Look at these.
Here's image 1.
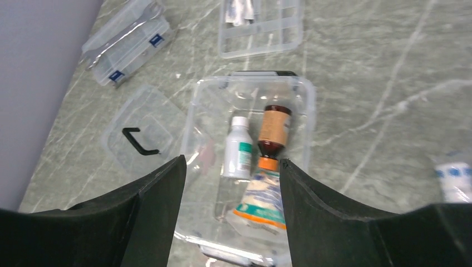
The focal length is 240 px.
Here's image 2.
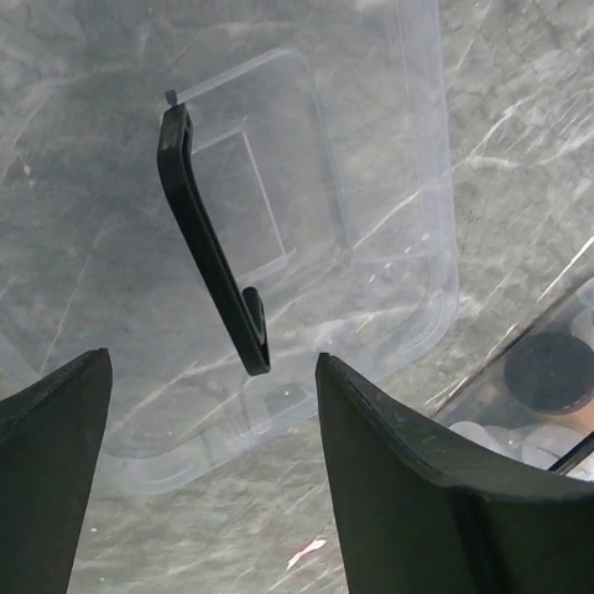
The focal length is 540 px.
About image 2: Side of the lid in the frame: right.
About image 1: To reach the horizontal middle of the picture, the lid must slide right.
